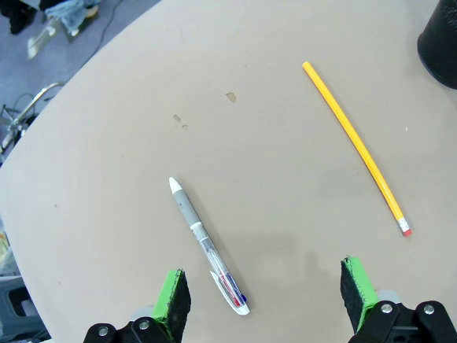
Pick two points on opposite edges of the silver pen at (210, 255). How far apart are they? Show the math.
Physical size: about 13.9 cm
Edge pixels: (169, 183), (244, 315)
Size in pixels = sqrt((244 - 169)^2 + (315 - 183)^2) = 152 px
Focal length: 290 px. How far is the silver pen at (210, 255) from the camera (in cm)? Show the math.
Distance from the camera = focal length * physical size / size in pixels = 290 * 13.9 / 152 = 26.5 cm
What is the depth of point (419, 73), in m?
0.239
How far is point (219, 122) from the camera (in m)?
0.269
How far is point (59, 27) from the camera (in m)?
1.511
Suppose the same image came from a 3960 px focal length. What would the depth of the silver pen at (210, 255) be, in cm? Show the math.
Distance from the camera = focal length * physical size / size in pixels = 3960 * 13.9 / 152 = 362.1 cm
